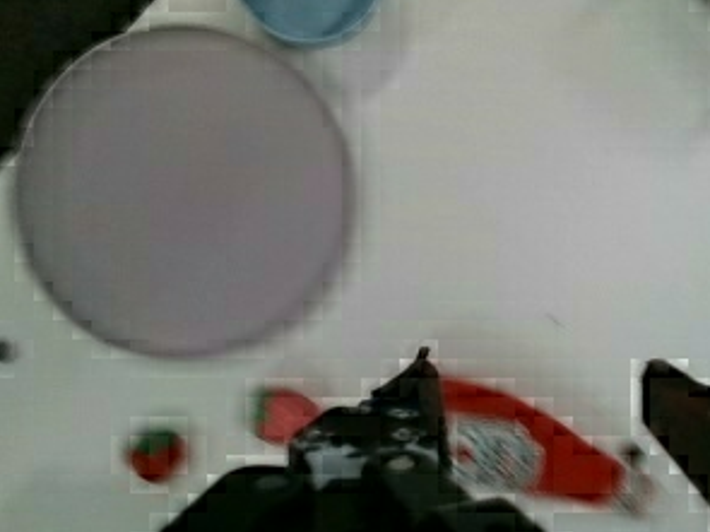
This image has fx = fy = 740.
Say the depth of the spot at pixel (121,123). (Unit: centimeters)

roughly 51.1 centimeters

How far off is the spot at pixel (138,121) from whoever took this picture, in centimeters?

roughly 51.2 centimeters

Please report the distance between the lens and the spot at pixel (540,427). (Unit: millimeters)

roughly 503 millimeters

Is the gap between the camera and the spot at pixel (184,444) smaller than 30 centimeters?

no

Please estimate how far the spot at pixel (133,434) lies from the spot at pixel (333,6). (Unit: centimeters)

roughly 33.4 centimeters

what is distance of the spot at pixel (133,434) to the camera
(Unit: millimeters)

roughly 544 millimeters

